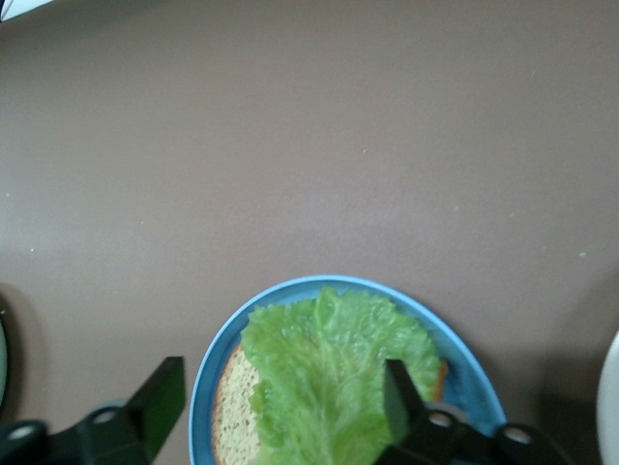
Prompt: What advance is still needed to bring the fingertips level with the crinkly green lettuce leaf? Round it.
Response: 2 inches.

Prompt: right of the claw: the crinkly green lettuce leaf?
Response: Yes.

